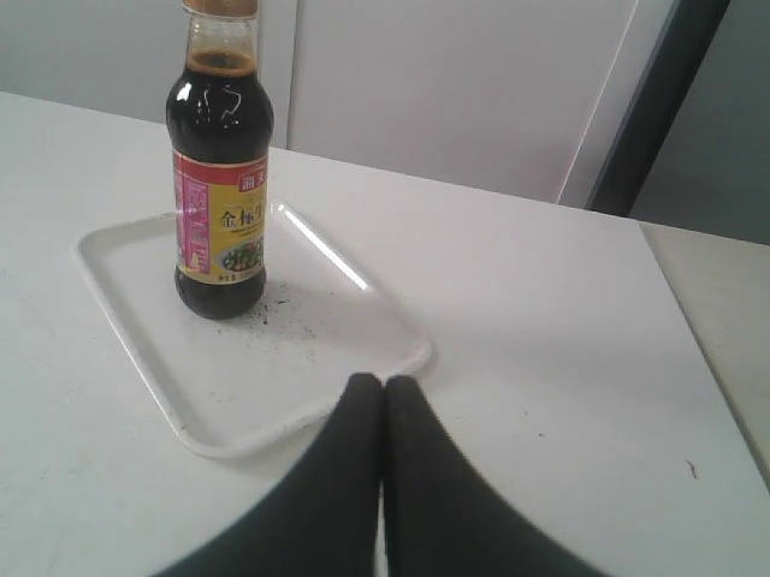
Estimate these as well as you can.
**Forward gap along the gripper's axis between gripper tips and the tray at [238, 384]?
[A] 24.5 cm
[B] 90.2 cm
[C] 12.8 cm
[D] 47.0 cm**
[A] 24.5 cm

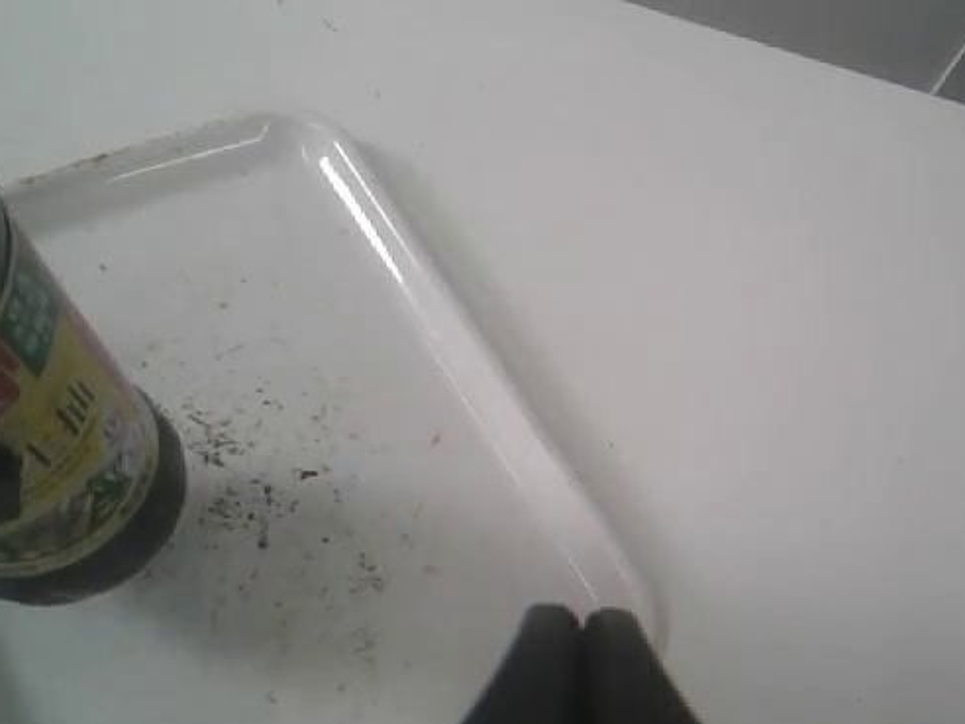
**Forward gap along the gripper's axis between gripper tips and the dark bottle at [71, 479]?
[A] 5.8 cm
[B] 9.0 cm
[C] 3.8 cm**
[B] 9.0 cm

